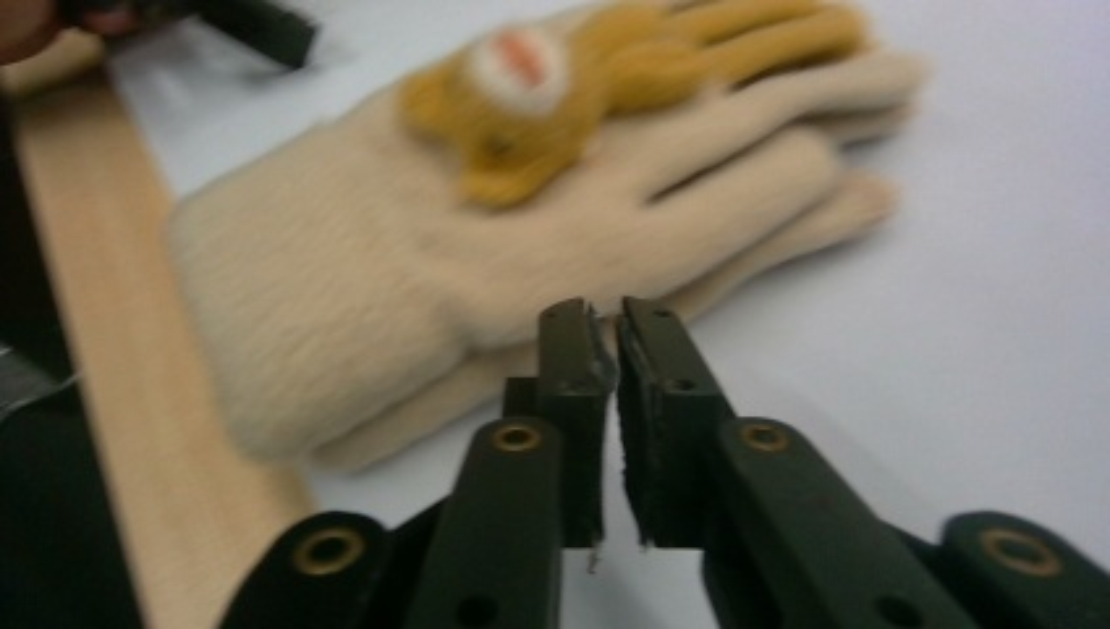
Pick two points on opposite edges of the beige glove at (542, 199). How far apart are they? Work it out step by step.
Real size ≈ 18.6 cm
Edge pixels: (207, 355), (839, 62)
Size in the image = √((839 - 207)² + (355 - 62)²) = 697 px
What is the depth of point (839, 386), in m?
0.138
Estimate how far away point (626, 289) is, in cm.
13.1
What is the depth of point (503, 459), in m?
0.065
